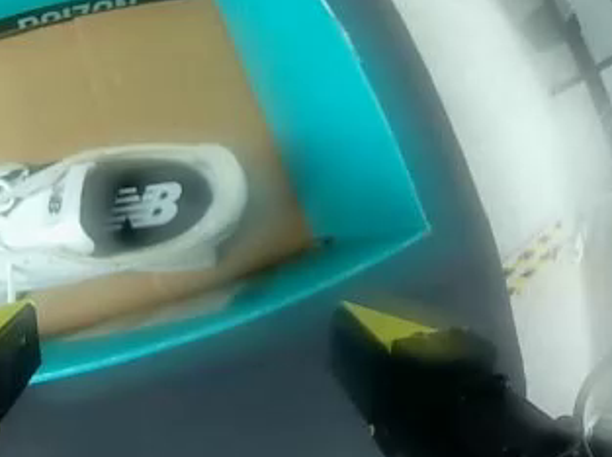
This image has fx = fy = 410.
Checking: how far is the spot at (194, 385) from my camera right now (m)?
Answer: 0.322 m
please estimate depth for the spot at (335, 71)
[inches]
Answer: 9.8 in
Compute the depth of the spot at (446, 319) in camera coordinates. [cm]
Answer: 43.0 cm
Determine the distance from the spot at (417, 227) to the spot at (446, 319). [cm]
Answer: 23.6 cm
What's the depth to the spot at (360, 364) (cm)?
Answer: 10.0 cm
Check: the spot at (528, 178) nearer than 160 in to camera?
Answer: Yes
